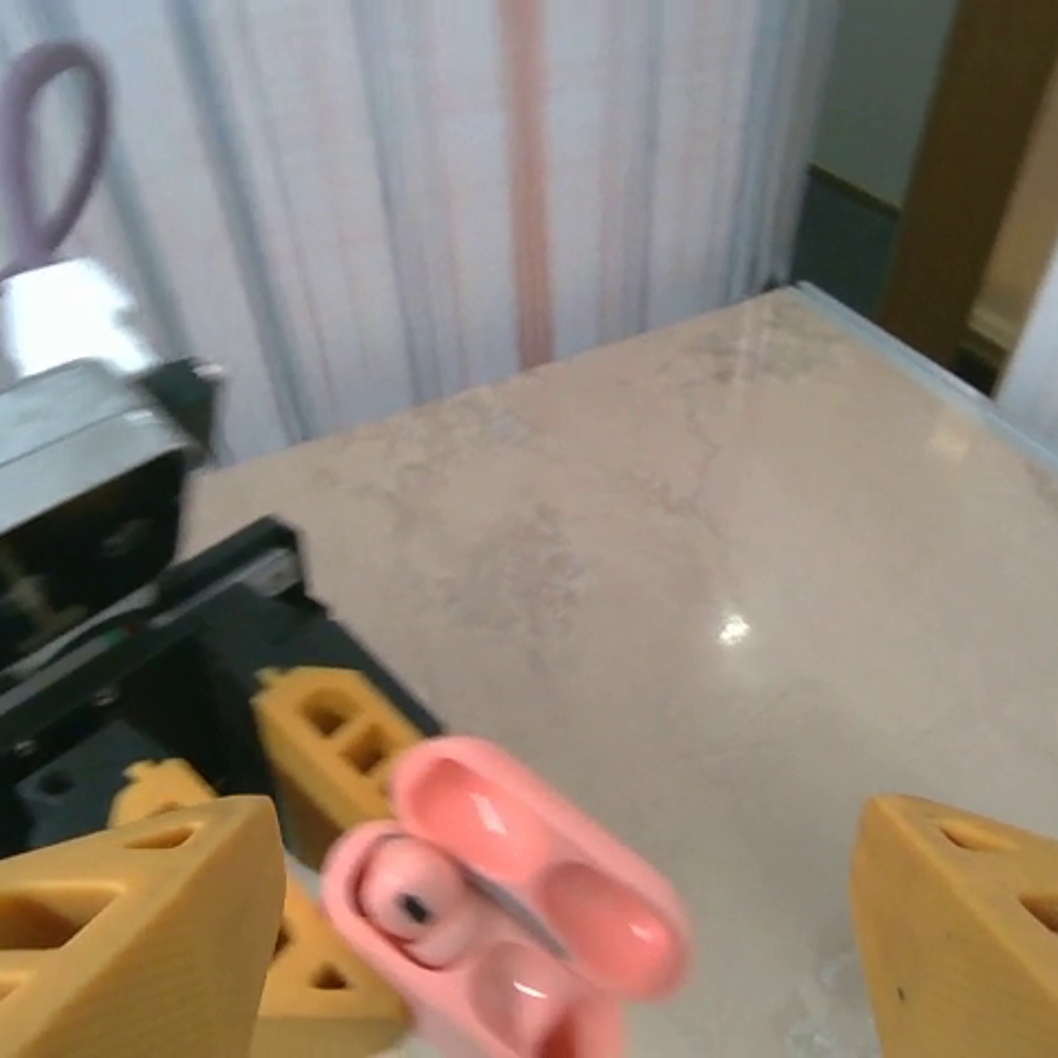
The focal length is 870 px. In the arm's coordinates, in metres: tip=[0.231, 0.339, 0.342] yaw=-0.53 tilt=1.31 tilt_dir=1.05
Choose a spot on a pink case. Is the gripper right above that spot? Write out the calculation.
Pink case: at (514, 997)
Going straight down, the gripper lands: below the image
Offset right in the image ≈ -0.013 m
Offset up in the image ≈ 0.010 m
Image right, in the arm's axes = (cos(yaw), sin(yaw)) = (cos(-0.53), sin(-0.53)) = (0.863, -0.506)
Image up, in the arm's axes = (-sin(yaw), cos(yaw)) = (0.506, 0.863)
Move = offset right * image right + offset up * image up = -0.013 * (0.863, -0.506) + 0.010 * (0.506, 0.863) = (-0.006, 0.015) m
Goal = tip + move = (0.231, 0.339) + (-0.006, 0.015) = (0.225, 0.354) m
Length of the move = sqrt((-0.006)^2 + 0.015^2) = 0.016 m
Lined up (within 0.02 m)? 0.016 < 0.02, so yes
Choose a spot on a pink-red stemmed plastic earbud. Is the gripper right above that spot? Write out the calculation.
Pink-red stemmed plastic earbud: at (422, 902)
Going straight down, the gripper lands: below the image
Offset right in the image ≈ -0.028 m
Offset up in the image ≈ 0.021 m
Image right, in the arm's axes = (cos(yaw), sin(yaw)) = (cos(-0.53), sin(-0.53)) = (0.863, -0.506)
Image up, in the arm's axes = (-sin(yaw), cos(yaw)) = (0.506, 0.863)
Move = offset right * image right + offset up * image up = -0.028 * (0.863, -0.506) + 0.021 * (0.506, 0.863) = (-0.014, 0.032) m
Goal = tip + move = (0.231, 0.339) + (-0.014, 0.032) = (0.217, 0.371) m
Length of the move = sqrt((-0.014)^2 + 0.032^2) = 0.035 m
Lined up (within 0.02 m)? 0.035 >= 0.02, so no
